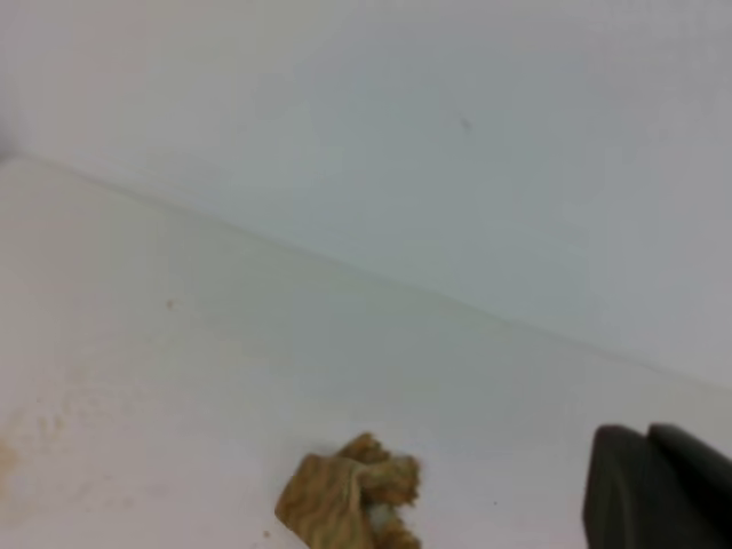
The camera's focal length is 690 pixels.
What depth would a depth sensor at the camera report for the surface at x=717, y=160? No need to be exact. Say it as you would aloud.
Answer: forty-four centimetres
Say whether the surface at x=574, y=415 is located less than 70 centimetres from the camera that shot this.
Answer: yes
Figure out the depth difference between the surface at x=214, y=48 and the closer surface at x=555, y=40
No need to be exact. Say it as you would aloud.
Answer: eight centimetres
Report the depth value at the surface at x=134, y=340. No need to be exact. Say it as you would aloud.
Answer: fifty-one centimetres
